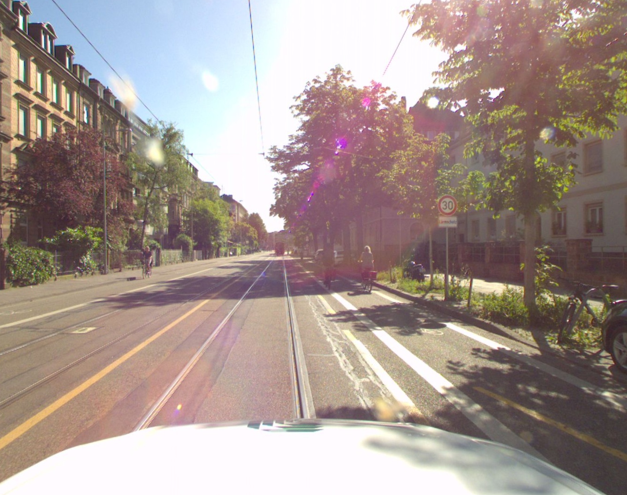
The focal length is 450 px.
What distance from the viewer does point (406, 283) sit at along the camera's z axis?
56.6ft

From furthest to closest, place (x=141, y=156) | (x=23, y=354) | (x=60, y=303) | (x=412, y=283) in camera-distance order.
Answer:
(x=141, y=156)
(x=412, y=283)
(x=60, y=303)
(x=23, y=354)

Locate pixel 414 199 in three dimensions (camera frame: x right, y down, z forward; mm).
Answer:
(3393, -1623, 15969)

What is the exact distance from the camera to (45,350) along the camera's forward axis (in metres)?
6.69

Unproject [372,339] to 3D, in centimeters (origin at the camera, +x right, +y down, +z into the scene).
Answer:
(96, 155, 786)

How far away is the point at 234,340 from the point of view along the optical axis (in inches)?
296

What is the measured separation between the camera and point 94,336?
782cm

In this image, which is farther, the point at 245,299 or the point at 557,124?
the point at 245,299

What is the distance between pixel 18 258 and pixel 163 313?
10585 millimetres

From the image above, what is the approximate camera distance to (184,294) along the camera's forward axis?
15.2 metres

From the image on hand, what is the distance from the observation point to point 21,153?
2803cm

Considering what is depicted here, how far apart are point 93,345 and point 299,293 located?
9.29 m

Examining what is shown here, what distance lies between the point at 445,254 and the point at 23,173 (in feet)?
81.3

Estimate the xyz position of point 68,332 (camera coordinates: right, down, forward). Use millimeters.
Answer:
(-4652, 1593, 8186)

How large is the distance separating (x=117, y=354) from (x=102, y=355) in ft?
0.78

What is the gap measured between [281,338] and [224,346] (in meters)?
1.06

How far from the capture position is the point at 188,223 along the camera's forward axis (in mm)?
64274

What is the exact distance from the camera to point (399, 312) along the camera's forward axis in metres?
11.4

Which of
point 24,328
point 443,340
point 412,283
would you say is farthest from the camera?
point 412,283

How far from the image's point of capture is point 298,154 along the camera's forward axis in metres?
34.1

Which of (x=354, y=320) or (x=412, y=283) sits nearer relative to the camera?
(x=354, y=320)

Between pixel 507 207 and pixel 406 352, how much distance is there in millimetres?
4992

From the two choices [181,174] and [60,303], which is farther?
[181,174]
